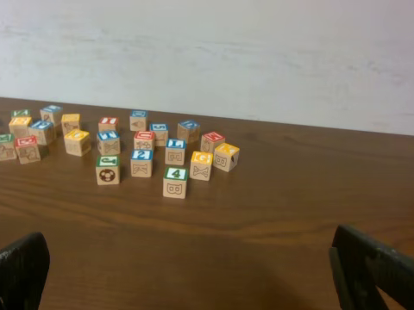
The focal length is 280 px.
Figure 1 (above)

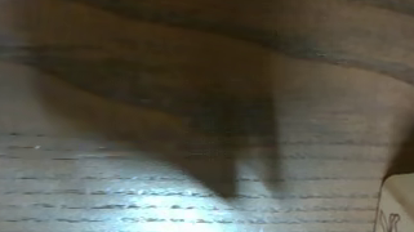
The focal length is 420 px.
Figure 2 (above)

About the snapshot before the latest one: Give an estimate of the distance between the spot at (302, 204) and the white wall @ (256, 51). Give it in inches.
12.5 inches.
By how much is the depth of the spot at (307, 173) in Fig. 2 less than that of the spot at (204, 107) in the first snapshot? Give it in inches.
20.2 inches.
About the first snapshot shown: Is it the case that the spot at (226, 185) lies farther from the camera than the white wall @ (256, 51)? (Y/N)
N.
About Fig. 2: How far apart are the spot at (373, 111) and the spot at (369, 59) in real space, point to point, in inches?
0.5 inches.
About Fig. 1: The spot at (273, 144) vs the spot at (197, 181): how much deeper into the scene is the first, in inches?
5.2 inches.
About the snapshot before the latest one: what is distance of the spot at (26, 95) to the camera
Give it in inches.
23.7 inches.
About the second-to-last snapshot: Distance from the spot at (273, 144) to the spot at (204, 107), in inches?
6.8 inches.
